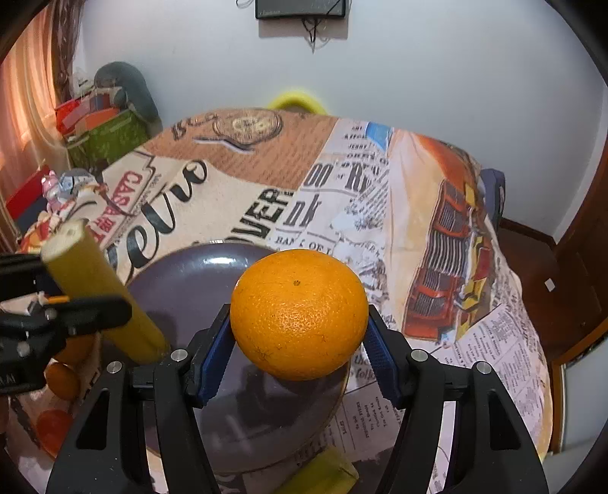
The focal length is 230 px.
Input: between the point at column 176, row 106 and the point at column 300, row 157 which is further from camera
Output: the point at column 176, row 106
Input: between the point at column 239, row 171 and the point at column 472, row 122 which is further from camera
Output: the point at column 472, row 122
Input: between the point at column 356, row 430 and the point at column 211, row 158 which is further from camera
Output: the point at column 211, row 158
Input: What depth does the camera see the point at column 369, row 366 at?
Output: 15.0 centimetres
